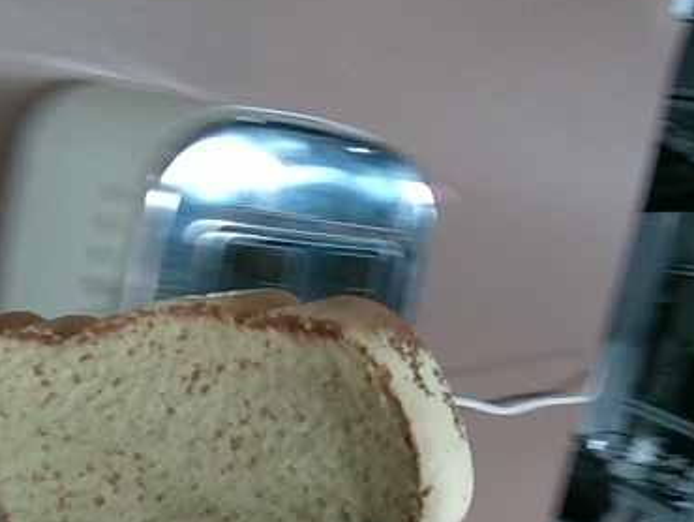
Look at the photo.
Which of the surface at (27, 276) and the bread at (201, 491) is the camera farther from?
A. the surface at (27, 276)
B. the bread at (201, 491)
A. the surface at (27, 276)
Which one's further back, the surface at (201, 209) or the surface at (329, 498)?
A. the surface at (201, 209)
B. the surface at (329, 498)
A. the surface at (201, 209)
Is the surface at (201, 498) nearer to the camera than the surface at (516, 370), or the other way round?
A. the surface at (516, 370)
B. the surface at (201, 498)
B. the surface at (201, 498)
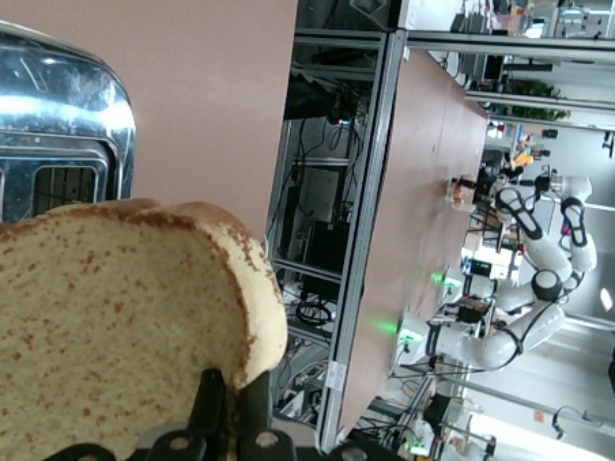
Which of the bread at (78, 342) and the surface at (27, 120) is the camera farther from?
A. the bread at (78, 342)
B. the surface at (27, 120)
B. the surface at (27, 120)
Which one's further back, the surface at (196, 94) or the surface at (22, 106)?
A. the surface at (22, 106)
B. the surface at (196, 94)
B. the surface at (196, 94)
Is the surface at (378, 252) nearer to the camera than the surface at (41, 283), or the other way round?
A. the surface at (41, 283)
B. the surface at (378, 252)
A. the surface at (41, 283)
